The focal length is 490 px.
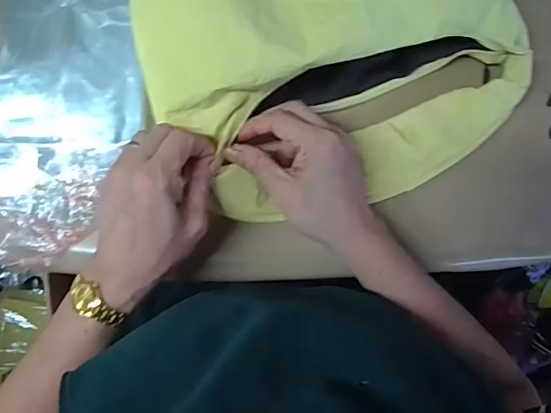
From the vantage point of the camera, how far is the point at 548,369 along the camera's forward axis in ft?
1.574

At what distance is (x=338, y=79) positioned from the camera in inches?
17.16

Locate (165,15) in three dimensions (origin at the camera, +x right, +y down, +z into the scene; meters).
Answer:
(-0.083, -0.146, 0.344)

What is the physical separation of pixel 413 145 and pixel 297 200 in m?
0.137

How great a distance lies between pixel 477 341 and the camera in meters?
0.362

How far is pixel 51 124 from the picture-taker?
0.404 metres

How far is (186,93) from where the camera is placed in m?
0.355

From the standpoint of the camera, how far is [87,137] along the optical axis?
410 millimetres

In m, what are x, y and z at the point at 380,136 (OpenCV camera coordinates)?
(0.095, -0.061, 0.427)

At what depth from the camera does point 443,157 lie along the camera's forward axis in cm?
42.6

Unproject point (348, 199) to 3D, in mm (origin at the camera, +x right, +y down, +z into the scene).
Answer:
(52, -4, 347)

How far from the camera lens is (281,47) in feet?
1.131

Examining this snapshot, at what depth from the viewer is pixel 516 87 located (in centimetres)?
42.1

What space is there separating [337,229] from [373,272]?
46 mm

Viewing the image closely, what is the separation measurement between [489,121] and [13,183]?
451 mm
